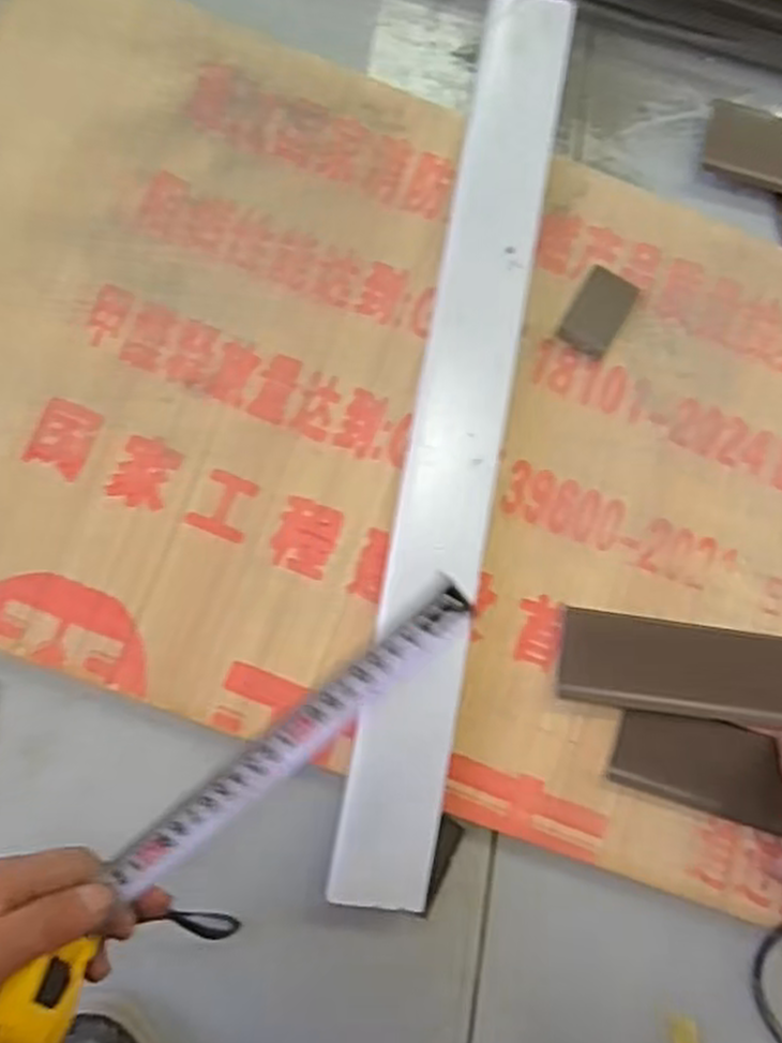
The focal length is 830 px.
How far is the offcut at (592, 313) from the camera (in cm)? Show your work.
Edge pixels: (619, 276), (576, 352)
Real size: about 6.0 cm
Size in the image = sqrt((619 - 576)^2 + (352 - 276)^2) = 87 px
Depth = focal length * real size / size in the image = 830 * 6.0 / 87 = 57.2 cm
